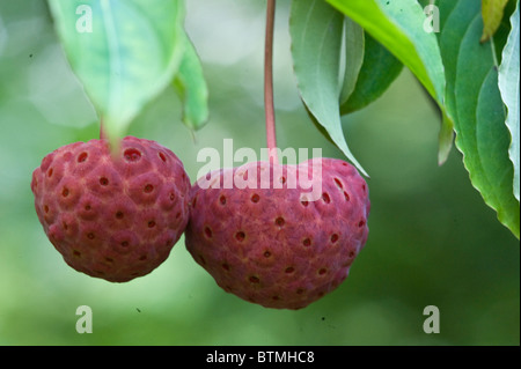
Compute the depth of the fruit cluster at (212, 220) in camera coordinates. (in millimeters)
148 millimeters
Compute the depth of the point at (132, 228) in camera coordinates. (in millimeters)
141 millimeters
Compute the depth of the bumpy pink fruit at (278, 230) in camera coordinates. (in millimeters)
144 millimeters
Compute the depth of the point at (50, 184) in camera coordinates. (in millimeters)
144 millimeters
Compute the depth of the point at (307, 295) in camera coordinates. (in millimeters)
150 millimeters
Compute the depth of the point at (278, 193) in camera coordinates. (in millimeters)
145 millimeters
